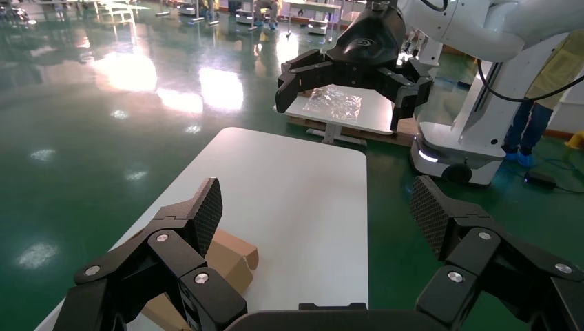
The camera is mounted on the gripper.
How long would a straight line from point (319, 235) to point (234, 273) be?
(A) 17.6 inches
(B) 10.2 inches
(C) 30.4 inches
(B) 10.2 inches
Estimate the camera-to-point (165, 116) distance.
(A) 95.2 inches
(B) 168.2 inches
(A) 95.2 inches
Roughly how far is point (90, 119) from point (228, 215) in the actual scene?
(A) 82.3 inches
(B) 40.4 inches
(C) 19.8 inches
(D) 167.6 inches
(A) 82.3 inches
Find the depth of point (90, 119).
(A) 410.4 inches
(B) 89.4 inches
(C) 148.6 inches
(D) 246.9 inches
(B) 89.4 inches
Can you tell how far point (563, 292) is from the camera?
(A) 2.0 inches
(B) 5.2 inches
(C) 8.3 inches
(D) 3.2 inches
(D) 3.2 inches
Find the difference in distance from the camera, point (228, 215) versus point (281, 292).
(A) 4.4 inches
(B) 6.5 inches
(B) 6.5 inches
